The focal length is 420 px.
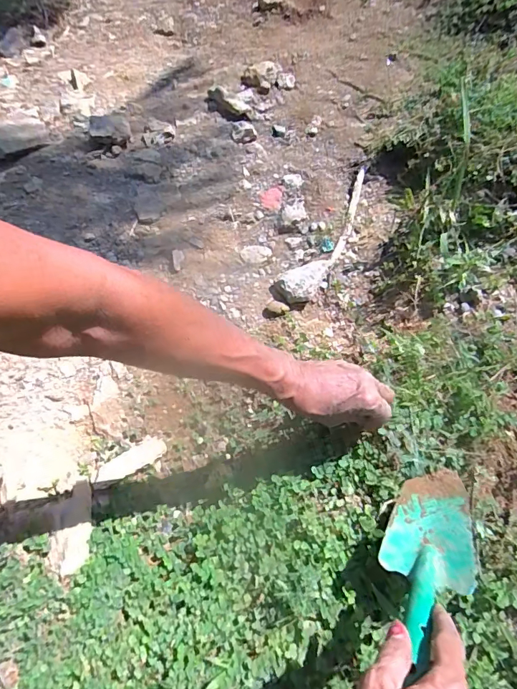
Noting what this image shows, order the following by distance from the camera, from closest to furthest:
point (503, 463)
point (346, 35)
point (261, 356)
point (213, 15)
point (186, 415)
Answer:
point (261, 356) < point (503, 463) < point (186, 415) < point (346, 35) < point (213, 15)

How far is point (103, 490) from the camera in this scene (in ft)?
1.672

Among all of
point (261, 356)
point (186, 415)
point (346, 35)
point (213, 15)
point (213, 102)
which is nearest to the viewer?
point (261, 356)

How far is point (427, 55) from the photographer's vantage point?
106.8 cm

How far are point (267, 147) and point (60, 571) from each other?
906 mm

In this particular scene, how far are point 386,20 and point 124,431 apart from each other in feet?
4.047

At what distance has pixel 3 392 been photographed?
1.980 ft

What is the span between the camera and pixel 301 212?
82.2 cm

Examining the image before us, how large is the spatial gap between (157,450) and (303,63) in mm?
1085

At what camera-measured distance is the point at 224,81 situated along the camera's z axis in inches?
43.95

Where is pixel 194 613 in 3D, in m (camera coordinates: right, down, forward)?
(-0.061, 0.254, 0.400)

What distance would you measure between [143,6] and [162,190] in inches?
33.88

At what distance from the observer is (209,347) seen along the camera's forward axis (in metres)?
0.298

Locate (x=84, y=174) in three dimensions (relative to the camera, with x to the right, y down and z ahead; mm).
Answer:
(-379, -370, 919)

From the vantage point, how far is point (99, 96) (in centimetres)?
104.3

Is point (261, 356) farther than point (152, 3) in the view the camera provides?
No

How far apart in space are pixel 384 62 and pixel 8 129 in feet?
3.022

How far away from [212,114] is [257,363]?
0.897m

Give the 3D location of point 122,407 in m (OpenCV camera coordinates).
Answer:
(-0.195, 0.089, 0.603)

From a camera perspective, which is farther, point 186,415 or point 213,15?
point 213,15

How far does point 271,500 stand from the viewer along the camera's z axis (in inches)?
17.37

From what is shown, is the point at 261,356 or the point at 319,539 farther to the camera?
the point at 319,539

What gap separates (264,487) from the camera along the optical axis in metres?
0.451
